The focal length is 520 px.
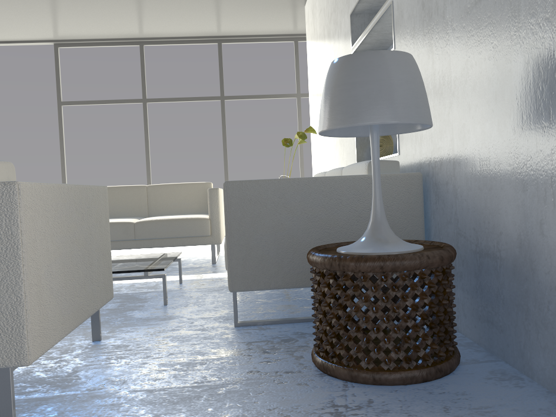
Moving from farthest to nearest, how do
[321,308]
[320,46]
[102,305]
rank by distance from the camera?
[320,46] → [102,305] → [321,308]

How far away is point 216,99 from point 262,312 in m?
4.61

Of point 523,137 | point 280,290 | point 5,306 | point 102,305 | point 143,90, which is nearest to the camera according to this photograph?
point 5,306

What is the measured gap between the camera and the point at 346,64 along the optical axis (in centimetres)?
150

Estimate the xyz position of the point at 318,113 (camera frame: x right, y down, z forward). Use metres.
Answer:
(0.39, -0.92, 5.01)

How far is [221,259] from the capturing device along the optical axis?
432 cm

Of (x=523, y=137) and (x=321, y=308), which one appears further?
(x=321, y=308)

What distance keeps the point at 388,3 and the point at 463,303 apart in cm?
151

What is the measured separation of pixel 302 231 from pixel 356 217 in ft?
0.74

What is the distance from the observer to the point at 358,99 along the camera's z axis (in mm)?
1454

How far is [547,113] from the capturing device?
1.27 meters

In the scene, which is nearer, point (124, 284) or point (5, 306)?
point (5, 306)

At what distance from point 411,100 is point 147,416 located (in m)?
1.09

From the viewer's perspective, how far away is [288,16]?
586 cm

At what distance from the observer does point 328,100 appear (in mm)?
1530

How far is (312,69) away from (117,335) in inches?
149

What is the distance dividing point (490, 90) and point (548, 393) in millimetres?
853

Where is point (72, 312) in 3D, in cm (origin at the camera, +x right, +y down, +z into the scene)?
(-61, 31, 154)

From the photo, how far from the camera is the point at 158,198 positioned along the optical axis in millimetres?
4596

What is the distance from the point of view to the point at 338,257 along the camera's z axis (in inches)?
57.2

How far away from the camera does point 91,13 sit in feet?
18.0

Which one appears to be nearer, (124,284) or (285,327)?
(285,327)

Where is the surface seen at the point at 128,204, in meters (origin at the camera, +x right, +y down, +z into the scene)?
(-1.31, -0.03, 4.58)
